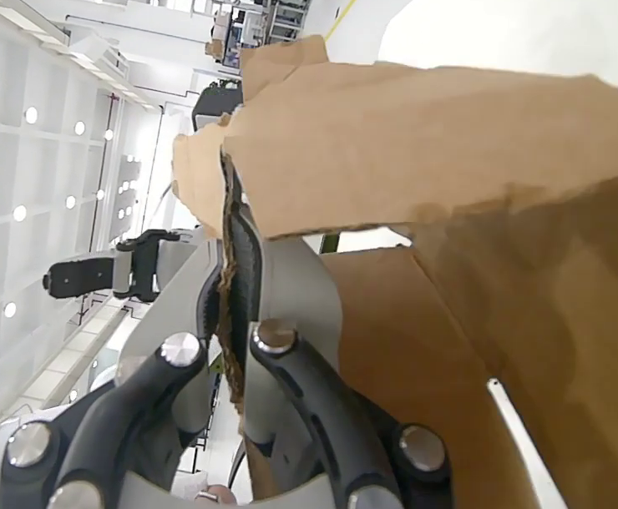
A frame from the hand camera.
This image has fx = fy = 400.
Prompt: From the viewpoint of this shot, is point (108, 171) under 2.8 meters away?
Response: No

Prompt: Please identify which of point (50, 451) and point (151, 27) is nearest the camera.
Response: Point (50, 451)

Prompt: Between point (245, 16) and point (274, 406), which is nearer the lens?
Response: Point (274, 406)

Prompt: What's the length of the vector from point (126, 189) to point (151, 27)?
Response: ~2.98 meters

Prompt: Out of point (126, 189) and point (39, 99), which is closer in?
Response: Point (39, 99)

